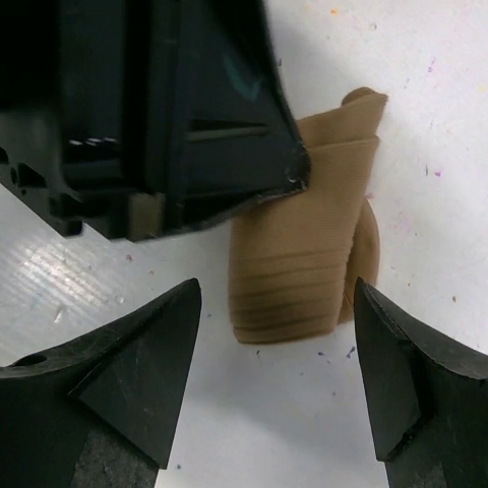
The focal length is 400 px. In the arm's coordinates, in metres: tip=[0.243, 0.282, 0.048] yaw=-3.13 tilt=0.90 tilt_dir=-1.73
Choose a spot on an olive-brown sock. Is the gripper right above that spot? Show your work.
Olive-brown sock: at (300, 248)
Where the gripper would land: (273, 289)
Error right in the image: about 0.011 m
Error up in the image: about 0.016 m
Image right, in the arm's axes = (cos(yaw), sin(yaw)) = (cos(-3.13), sin(-3.13)) = (-1.000, -0.012)
Image up, in the arm's axes = (-sin(yaw), cos(yaw)) = (0.012, -1.000)
Move = error right * image right + error up * image up = 0.011 * (-1.000, -0.012) + 0.016 * (0.012, -1.000) = (-0.011, -0.016) m
Goal = tip + move = (0.243, 0.282) + (-0.011, -0.016) = (0.232, 0.266) m
Distance to move = sqrt((-0.011)^2 + (-0.016)^2) = 0.019 m
Lined up (within 0.02 m)? 0.019 < 0.02, so yes
